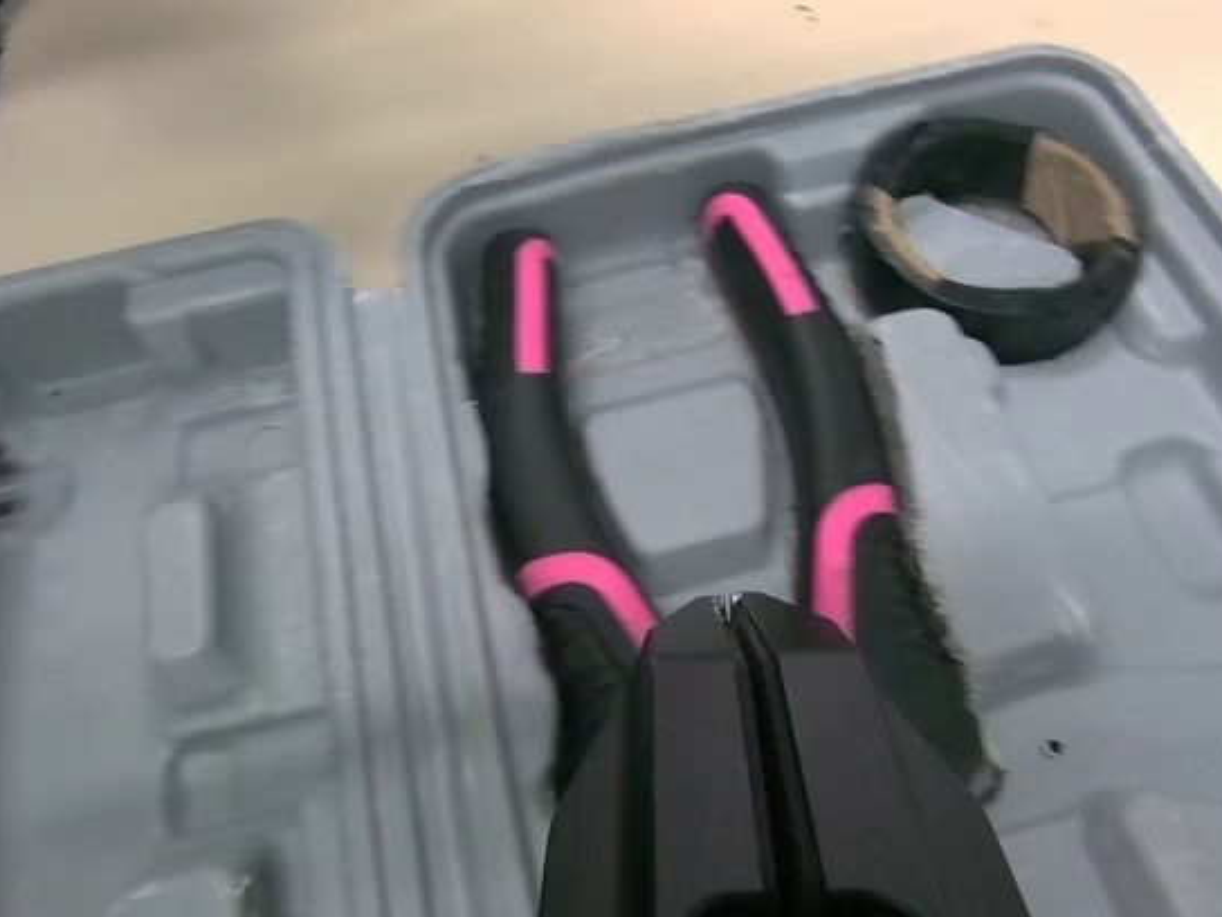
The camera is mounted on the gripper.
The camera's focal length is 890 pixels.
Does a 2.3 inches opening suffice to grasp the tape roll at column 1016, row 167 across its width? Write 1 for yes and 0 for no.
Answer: 1
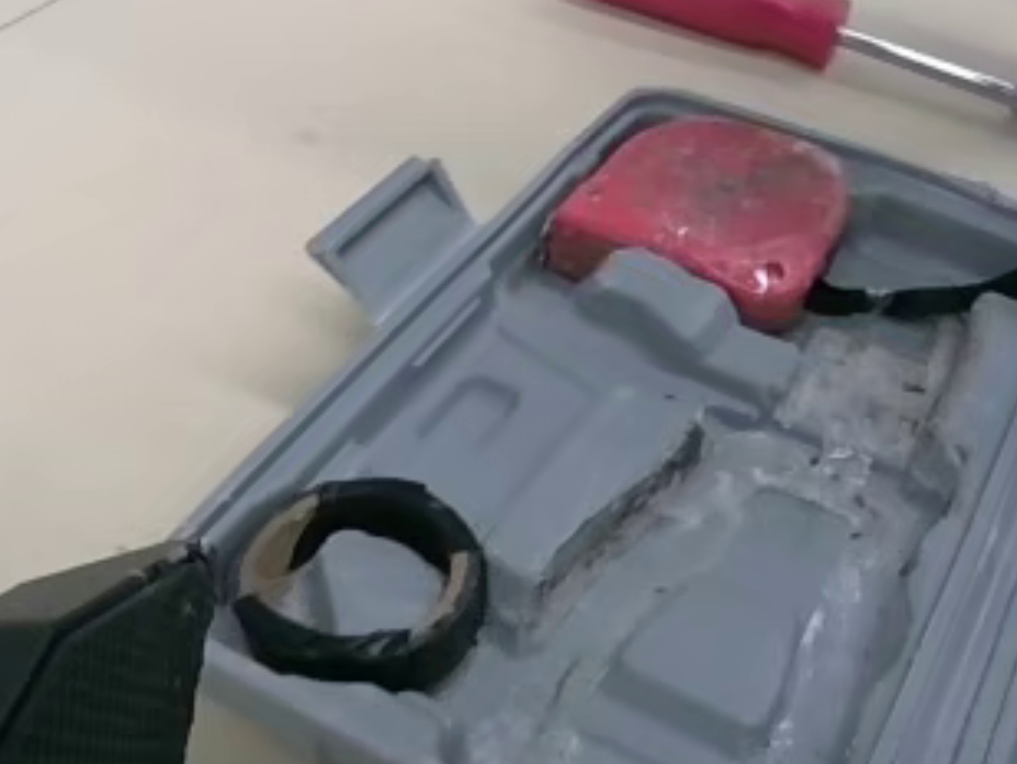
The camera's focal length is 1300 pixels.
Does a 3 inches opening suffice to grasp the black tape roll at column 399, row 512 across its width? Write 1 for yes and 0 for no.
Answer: 1
